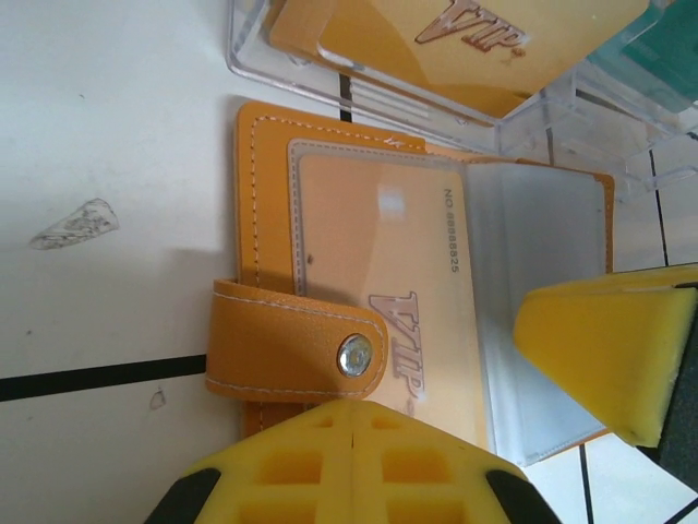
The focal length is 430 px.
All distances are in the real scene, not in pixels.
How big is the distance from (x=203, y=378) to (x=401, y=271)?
0.181ft

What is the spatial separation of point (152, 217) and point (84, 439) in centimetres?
4.5

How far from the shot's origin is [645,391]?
0.278ft

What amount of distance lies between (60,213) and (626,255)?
0.223 metres

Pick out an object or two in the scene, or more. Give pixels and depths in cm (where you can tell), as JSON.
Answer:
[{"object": "clear tray", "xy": [611, 120]}, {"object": "card holder", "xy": [267, 218], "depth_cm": 9.9}]

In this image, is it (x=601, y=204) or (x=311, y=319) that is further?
(x=601, y=204)

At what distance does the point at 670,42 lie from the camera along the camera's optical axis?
14.6cm

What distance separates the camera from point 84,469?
79mm

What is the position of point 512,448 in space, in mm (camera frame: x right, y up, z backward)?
(49, -55, -128)

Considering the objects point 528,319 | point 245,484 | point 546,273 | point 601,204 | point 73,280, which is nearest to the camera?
point 245,484

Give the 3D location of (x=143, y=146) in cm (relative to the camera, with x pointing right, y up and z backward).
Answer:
(-4.3, 2.5, -9.1)

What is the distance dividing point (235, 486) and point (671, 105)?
21.8 cm

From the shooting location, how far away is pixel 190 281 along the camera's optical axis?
93 mm

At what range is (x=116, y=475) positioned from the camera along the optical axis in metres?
0.082

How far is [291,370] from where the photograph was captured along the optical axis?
0.288 ft

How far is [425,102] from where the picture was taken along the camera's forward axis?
135mm

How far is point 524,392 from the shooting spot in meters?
0.133

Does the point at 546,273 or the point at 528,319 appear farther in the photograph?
the point at 546,273
